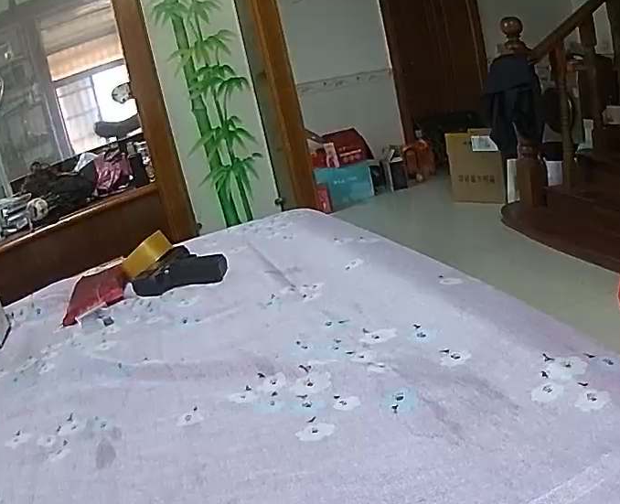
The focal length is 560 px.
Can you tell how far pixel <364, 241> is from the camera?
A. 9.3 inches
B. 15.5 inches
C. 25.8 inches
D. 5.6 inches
C
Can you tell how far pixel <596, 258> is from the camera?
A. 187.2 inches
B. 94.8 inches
B
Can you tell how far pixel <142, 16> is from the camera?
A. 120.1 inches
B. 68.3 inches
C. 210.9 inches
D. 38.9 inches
D
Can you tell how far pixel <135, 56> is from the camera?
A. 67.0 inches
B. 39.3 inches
B
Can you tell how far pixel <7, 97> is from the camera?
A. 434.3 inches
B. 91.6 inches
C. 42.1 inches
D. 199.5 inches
C
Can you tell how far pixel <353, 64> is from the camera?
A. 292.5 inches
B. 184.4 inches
B
